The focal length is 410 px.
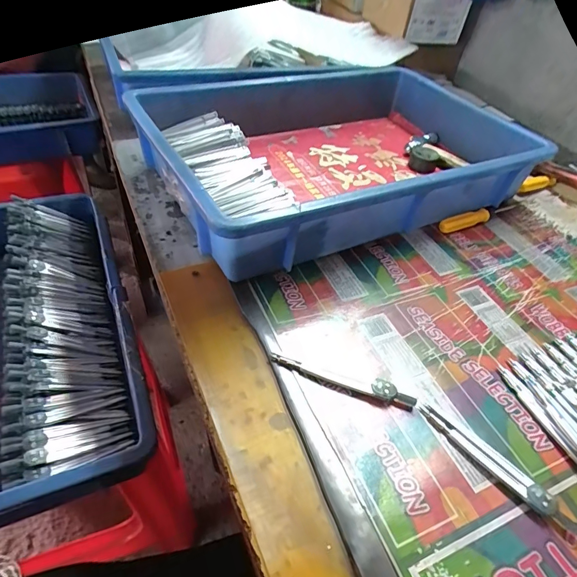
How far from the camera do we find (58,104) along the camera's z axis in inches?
33.89

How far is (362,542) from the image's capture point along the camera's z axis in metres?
0.235

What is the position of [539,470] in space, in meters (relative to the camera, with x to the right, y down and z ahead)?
(0.173, 0.126, 0.284)

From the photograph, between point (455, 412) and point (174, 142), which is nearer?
point (455, 412)

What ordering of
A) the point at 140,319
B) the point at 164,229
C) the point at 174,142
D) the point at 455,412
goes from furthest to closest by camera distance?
1. the point at 140,319
2. the point at 174,142
3. the point at 164,229
4. the point at 455,412

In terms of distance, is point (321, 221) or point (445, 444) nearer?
point (445, 444)

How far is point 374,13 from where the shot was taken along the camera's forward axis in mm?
695

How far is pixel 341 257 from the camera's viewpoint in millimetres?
414

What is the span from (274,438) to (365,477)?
0.064 metres

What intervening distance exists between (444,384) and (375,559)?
14.2 centimetres

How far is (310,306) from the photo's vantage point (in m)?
0.369

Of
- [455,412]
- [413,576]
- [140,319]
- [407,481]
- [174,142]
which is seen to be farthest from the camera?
[140,319]

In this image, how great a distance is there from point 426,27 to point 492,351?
0.563m

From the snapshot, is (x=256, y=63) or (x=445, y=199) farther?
(x=256, y=63)

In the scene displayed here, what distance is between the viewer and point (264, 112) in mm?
537

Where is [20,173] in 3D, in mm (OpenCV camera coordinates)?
(-489, -210, 752)

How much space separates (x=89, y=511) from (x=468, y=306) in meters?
0.809

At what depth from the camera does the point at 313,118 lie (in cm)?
59.7

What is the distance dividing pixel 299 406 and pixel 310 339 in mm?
62

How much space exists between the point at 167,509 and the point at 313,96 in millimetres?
656

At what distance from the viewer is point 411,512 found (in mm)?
252

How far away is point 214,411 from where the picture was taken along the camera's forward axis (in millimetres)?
284

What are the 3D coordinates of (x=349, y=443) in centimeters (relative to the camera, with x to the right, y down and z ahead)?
(4.2, 10.5, 27.9)
